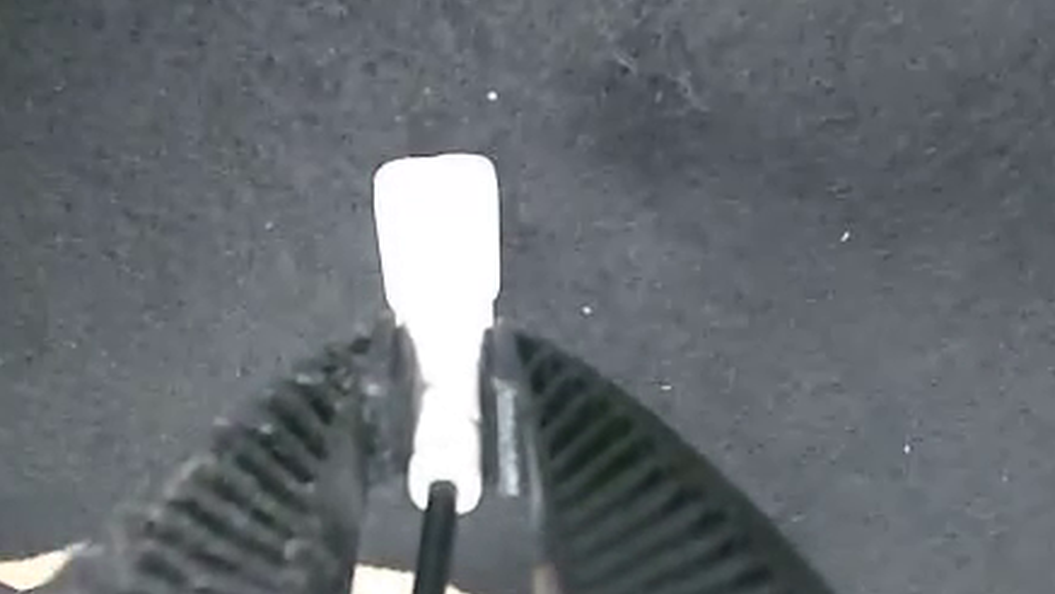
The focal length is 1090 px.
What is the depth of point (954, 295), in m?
0.182
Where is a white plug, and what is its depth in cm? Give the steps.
Pixel: (438, 204)
Edges: (436, 158), (436, 481)
Size in pixels = 481 - 158 = 323 px
Actual size ≈ 3.8 cm
Depth = focal length · actual size / size in pixels = 1090 · 3.8 / 323 = 12.8 cm
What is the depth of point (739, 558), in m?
0.093
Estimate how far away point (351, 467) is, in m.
0.111
